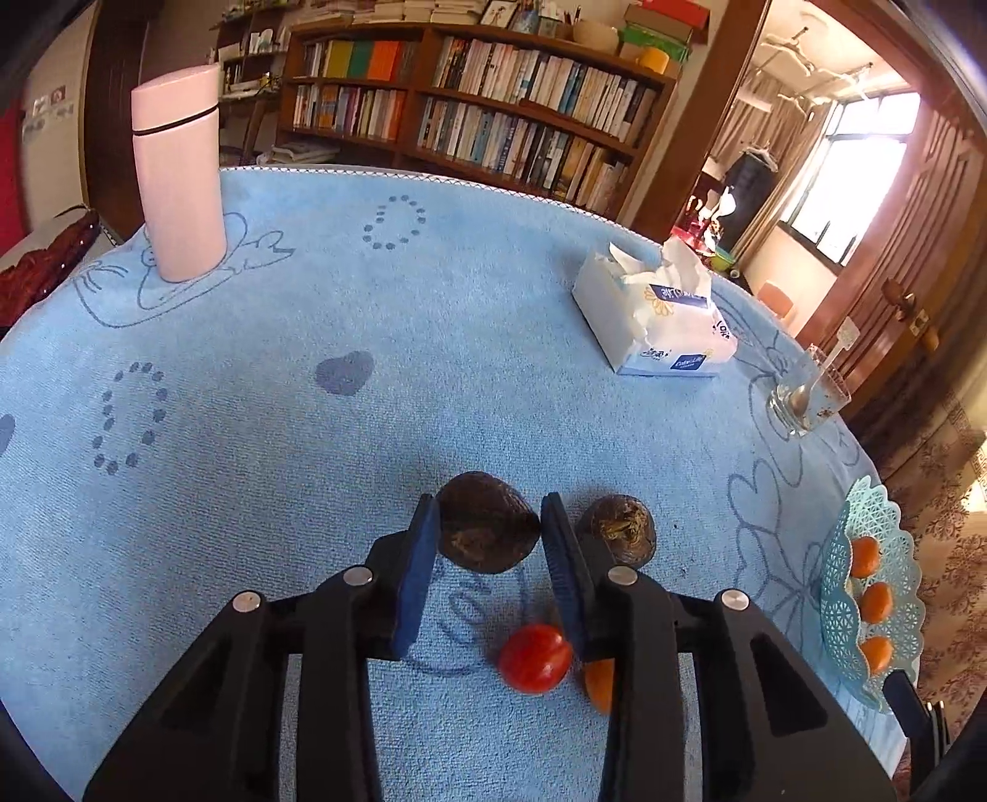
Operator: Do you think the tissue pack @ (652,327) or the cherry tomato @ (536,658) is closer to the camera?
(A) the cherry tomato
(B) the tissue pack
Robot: (A) the cherry tomato
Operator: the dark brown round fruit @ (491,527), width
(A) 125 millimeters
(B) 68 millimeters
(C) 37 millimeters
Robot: (C) 37 millimeters
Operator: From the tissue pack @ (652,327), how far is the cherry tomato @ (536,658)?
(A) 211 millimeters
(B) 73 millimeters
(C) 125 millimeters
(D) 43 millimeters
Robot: (A) 211 millimeters
